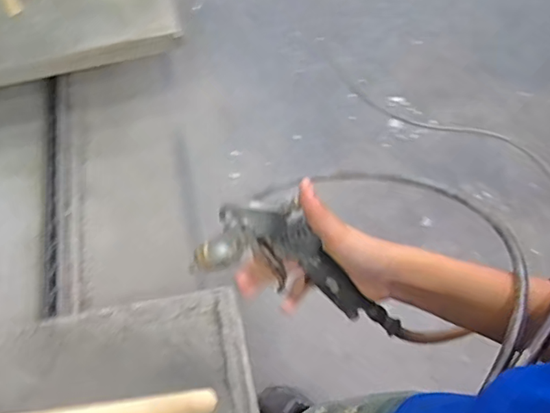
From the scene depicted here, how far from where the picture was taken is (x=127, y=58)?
1753 millimetres

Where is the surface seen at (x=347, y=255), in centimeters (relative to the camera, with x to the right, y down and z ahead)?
(6.1, 4.2, 44.8)

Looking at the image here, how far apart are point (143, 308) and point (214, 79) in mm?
953

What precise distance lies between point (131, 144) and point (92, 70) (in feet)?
1.03

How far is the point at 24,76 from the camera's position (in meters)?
1.73

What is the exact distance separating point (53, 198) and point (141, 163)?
31.1cm

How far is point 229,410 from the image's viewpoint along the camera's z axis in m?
1.00

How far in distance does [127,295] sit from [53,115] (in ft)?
2.37

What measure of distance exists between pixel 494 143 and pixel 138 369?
1432mm

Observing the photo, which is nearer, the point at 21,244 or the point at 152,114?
the point at 21,244

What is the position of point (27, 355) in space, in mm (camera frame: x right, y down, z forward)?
(-535, 322, 1064)

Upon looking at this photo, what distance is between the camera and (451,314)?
468 millimetres

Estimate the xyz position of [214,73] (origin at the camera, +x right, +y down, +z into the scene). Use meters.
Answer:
(-0.216, -0.468, 1.775)

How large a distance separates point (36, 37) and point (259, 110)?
2.670ft

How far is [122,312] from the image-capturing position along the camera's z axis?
1100 millimetres

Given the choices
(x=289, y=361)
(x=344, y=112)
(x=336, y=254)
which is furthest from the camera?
(x=344, y=112)

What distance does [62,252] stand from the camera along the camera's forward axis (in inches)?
61.27

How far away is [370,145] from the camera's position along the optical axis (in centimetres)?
183.4

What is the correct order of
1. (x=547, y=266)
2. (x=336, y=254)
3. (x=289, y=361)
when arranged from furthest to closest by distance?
(x=547, y=266) > (x=289, y=361) > (x=336, y=254)

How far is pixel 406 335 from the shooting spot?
519 mm

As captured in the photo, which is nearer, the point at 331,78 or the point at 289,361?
the point at 289,361

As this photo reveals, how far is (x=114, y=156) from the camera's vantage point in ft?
5.63

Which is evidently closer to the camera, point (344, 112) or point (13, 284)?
point (13, 284)
